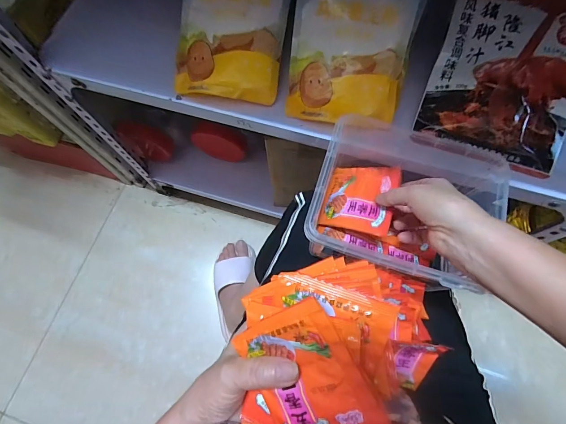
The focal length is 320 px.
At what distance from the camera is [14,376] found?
2.550ft

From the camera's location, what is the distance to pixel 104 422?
740mm

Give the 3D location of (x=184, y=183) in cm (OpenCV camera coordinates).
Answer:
(-25.3, -7.4, 83.4)

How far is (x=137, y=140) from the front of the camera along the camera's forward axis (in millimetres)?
736

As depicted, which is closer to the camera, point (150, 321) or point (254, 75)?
point (254, 75)

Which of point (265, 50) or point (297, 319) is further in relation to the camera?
point (265, 50)

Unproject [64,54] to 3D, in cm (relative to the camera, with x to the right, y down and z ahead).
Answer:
(-34.7, -25.0, 51.5)

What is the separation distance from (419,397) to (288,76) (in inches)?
16.09

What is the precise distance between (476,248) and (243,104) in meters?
0.32

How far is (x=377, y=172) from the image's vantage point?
1.361ft

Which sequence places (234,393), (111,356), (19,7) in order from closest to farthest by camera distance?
(234,393) → (19,7) → (111,356)

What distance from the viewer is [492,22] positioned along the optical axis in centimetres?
39.1

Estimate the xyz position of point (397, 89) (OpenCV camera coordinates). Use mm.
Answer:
(138, -148, 394)

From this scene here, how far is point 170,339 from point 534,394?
0.85 meters

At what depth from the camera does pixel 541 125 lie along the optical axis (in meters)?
0.39

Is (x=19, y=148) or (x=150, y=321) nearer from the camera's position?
(x=150, y=321)

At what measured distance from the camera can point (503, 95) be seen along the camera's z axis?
38.6cm

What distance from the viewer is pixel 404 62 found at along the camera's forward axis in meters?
0.39

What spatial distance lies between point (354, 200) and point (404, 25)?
212 mm

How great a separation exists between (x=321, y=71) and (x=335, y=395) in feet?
1.12

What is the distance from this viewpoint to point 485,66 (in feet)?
1.30

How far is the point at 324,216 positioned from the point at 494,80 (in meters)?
0.26

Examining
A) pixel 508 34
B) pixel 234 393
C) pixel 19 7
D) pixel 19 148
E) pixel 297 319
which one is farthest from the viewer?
pixel 19 148
